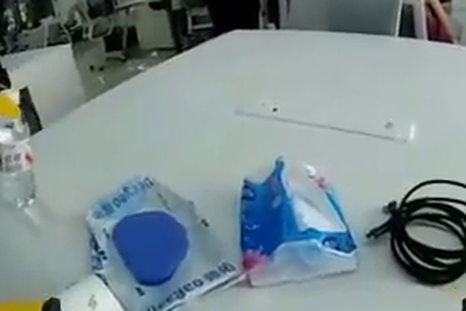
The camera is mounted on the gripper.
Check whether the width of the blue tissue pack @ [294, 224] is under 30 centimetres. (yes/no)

Yes.

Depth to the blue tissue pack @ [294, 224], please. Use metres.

Approximately 0.295 metres.

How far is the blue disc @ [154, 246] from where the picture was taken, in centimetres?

Approximately 35.3 centimetres.

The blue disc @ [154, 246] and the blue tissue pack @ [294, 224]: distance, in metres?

Approximately 0.162 metres.

